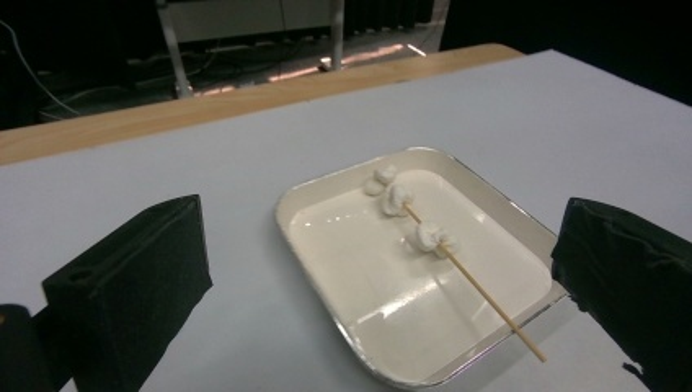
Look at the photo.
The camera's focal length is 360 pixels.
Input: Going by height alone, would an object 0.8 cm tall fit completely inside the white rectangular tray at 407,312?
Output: yes
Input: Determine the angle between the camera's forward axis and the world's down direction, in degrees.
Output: 47
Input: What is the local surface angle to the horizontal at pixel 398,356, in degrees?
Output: 2
